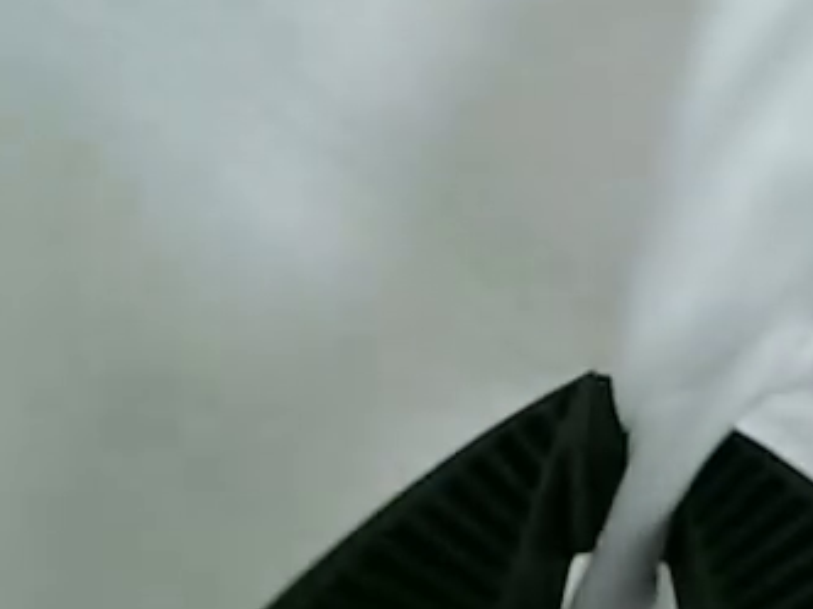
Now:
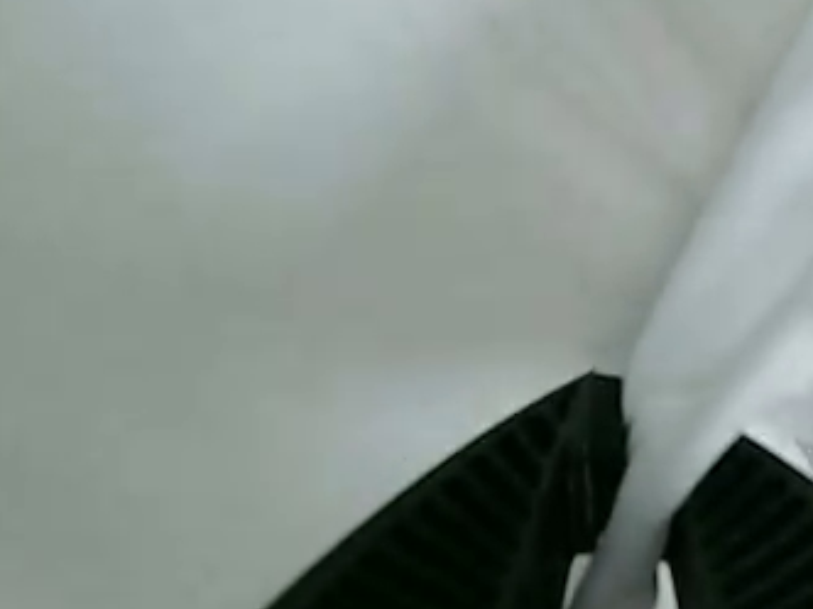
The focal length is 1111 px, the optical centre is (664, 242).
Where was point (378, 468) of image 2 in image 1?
out of view
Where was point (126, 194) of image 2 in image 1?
[147, 466]
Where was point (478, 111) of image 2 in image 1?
[371, 346]
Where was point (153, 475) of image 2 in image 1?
out of view
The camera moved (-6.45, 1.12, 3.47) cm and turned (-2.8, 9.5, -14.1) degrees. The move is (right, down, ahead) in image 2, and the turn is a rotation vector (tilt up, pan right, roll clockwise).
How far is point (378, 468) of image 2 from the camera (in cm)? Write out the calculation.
In image 1: out of view, so can't triangulate
Estimated depth ≈ 19.4 cm
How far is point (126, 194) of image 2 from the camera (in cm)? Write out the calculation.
In image 1: (147, 466)
Lens distortion: small
With the camera's turn undone = (147, 466) rotated by (2.8, -9.5, 14.1) degrees = (-130, 262)
Parallax in x = -130 − 126 = -256 px
Pixels from centre = -130 − 664 = -794 px
Depth = (focal length × move right − pixels from centre × move ahead) ÷ parallax = (1111 × (-6.45) − (-794) × 3.47) ÷ (-256) = (-7165.95 − (-2755.18)) ÷ (-256) = -4410.77 ÷ (-256) = 17.2 cm
